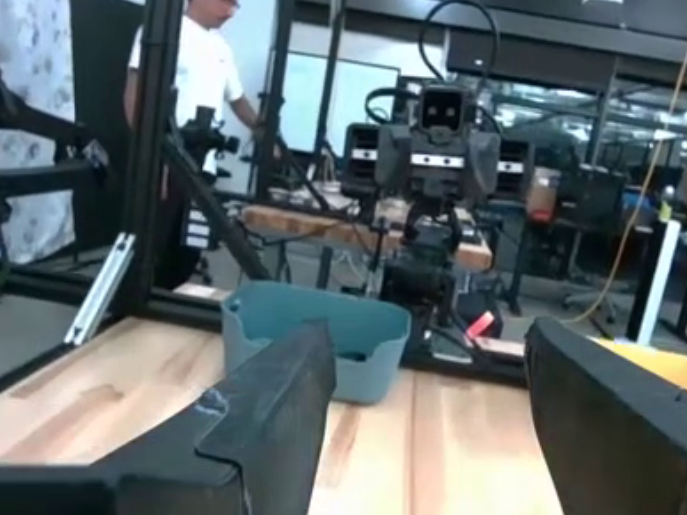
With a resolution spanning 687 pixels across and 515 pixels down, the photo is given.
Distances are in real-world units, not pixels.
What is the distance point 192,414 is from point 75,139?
876 mm

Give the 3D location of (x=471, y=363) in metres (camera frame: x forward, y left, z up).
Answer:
(0.727, -0.164, -0.134)

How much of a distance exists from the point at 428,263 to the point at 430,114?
187mm

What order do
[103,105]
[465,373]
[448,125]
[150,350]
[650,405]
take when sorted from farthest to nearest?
[103,105] → [465,373] → [150,350] → [448,125] → [650,405]

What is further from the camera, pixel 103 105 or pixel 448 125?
pixel 103 105

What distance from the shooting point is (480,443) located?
56.7 cm

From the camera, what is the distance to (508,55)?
4.15 metres

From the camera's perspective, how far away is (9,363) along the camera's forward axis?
0.59 metres

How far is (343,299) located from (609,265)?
161.45 inches

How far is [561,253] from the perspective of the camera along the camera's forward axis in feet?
14.04

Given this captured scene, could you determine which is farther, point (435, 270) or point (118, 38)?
point (118, 38)

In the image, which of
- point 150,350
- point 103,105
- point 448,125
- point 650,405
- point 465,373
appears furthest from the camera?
point 103,105

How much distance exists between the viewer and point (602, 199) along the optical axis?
13.042 feet

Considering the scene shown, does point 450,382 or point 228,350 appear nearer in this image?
point 228,350

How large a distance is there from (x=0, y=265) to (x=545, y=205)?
3.78 meters

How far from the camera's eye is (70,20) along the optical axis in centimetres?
346.9

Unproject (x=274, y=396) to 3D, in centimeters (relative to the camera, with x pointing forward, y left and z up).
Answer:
(7.4, 0.8, -1.7)

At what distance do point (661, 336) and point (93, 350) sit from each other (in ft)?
14.10

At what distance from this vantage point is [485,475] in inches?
20.08

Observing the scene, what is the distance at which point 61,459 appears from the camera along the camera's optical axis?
1.492 ft

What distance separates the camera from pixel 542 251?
168.71 inches

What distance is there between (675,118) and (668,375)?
4184 millimetres

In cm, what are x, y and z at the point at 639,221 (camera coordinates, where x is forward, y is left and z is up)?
(386.9, -206.8, 25.3)
